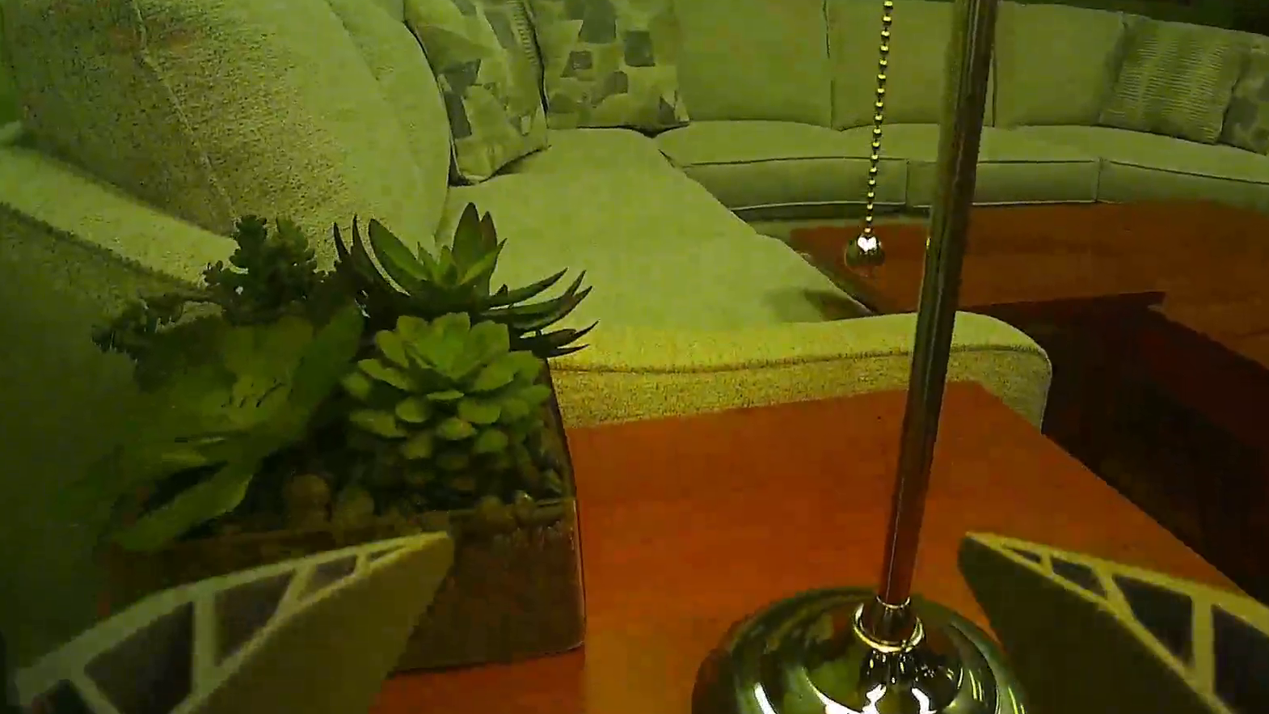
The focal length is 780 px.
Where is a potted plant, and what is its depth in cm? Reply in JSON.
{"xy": [363, 400], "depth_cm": 31.2}
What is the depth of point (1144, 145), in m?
2.48
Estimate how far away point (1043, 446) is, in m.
0.55
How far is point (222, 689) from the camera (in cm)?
6.6
